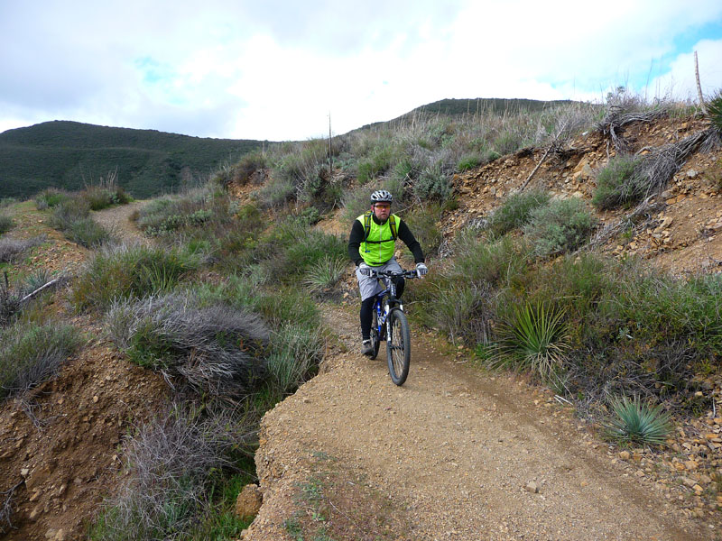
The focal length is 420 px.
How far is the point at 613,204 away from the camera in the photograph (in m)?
6.57

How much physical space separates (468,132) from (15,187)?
3163 cm

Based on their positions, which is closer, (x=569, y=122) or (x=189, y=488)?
(x=189, y=488)

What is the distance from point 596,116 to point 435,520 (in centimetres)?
846

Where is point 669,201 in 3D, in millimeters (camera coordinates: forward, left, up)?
(6008, -4436, 994)

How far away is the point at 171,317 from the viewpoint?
4.74 meters

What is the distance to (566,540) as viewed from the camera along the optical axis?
8.50 ft

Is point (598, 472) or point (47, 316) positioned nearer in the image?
point (598, 472)

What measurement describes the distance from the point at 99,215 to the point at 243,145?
3215 cm

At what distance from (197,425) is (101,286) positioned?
10.5 ft

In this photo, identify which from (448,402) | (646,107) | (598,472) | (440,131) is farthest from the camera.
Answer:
(440,131)

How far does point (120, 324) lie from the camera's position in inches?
183

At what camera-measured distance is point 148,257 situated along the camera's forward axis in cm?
715

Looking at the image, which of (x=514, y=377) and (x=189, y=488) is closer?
(x=189, y=488)

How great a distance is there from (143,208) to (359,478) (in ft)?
48.2

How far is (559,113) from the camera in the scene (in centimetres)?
984

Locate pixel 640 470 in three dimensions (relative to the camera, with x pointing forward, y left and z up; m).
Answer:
(3.16, -2.12, -1.51)

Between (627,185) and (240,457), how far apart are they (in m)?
6.59

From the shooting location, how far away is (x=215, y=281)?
7.82m

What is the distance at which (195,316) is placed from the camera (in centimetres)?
490

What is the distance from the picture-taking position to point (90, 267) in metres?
6.62

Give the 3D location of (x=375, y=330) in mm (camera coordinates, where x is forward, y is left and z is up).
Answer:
(5102, -182, -733)

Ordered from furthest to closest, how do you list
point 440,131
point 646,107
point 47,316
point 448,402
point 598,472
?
point 440,131
point 646,107
point 47,316
point 448,402
point 598,472
